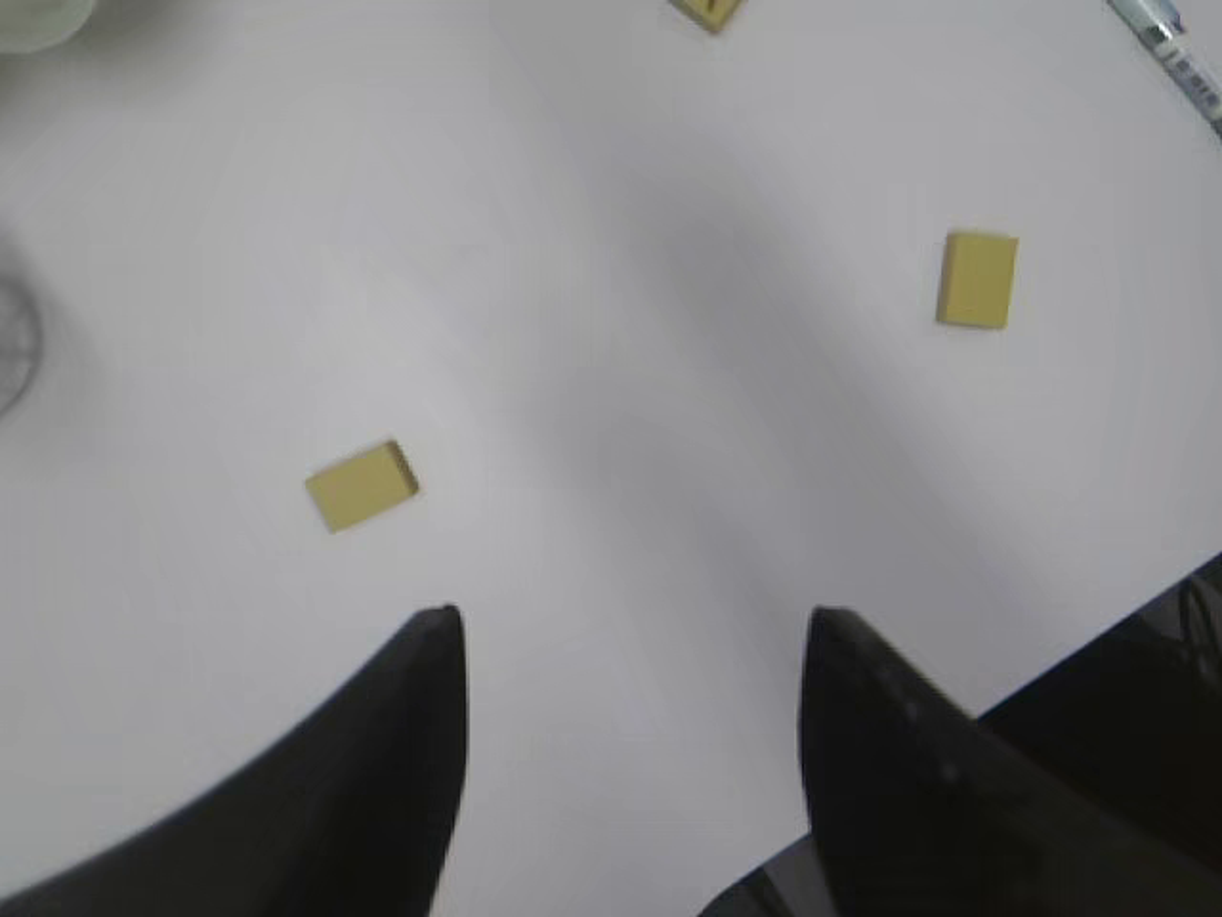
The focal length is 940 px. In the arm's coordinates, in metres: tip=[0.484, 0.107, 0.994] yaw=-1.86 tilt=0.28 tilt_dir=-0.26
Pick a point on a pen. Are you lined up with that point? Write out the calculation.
Pen: at (1190, 67)
Where the gripper would land: (624, 462)
Offset right in the image ≈ 0.193 m
Offset up in the image ≈ 0.140 m
Image right, in the arm's axes = (cos(yaw), sin(yaw)) = (cos(-1.86), sin(-1.86)) = (-0.285, -0.958)
Image up, in the arm's axes = (-sin(yaw), cos(yaw)) = (0.958, -0.285)
Move = offset right * image right + offset up * image up = 0.193 * (-0.285, -0.958) + 0.140 * (0.958, -0.285) = (0.079, -0.225) m
New position = tip + move = (0.484, 0.107) + (0.079, -0.225) = (0.563, -0.118) m
Length of the move = sqrt(0.079^2 + (-0.225)^2) = 0.238 m
Lined up (within 0.02 m)? 0.238 >= 0.02, so no
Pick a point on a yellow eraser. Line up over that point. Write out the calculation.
Yellow eraser: at (358, 488)
Where the gripper would land: (624, 462)
Offset right in the image ≈ -0.093 m
Offset up in the image ≈ -0.009 m
Image right, in the arm's axes = (cos(yaw), sin(yaw)) = (cos(-1.86), sin(-1.86)) = (-0.285, -0.958)
Image up, in the arm's axes = (-sin(yaw), cos(yaw)) = (0.958, -0.285)
Move = offset right * image right + offset up * image up = -0.093 * (-0.285, -0.958) + (-0.009) * (0.958, -0.285) = (0.018, 0.092) m
New position = tip + move = (0.484, 0.107) + (0.018, 0.092) = (0.502, 0.199) m
Length of the move = sqrt(0.018^2 + 0.092^2) = 0.094 m
Lined up to begin with (within 0.02 m)? 0.094 >= 0.02, so no
